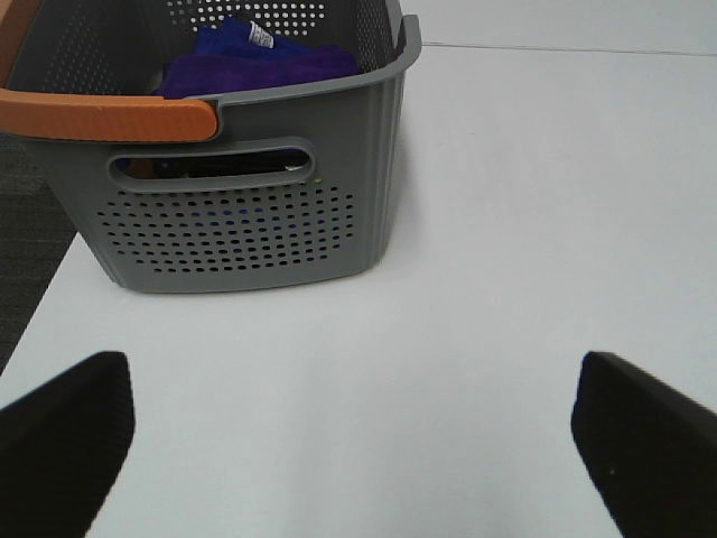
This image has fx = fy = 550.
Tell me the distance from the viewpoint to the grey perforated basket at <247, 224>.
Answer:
about 37.5 cm
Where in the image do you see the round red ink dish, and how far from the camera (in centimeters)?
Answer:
I don't see the round red ink dish anywhere in the frame.
